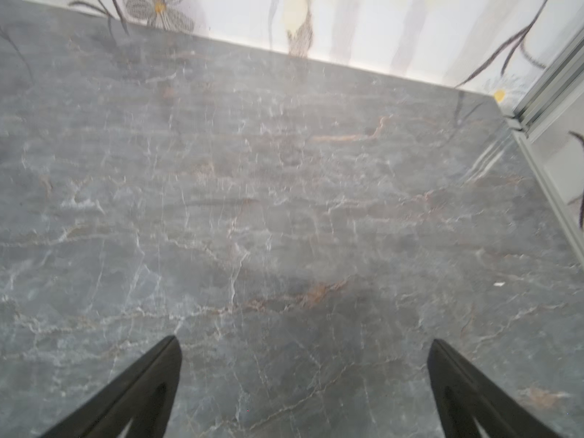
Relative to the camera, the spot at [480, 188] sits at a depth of 10.3 inches.
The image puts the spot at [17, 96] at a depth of 10.8 inches.
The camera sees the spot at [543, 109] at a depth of 14.6 inches.
